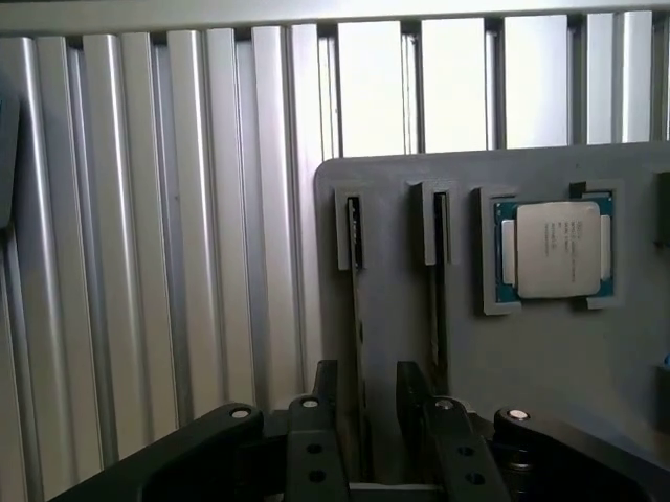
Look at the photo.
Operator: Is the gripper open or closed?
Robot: Open
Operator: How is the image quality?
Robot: A bit soft and grainy
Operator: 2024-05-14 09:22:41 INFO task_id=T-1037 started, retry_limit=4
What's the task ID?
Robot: T-1037
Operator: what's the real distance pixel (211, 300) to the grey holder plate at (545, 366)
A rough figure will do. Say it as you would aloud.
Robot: Seventeen centimetres.
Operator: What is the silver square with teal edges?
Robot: A computer processor (CPU)
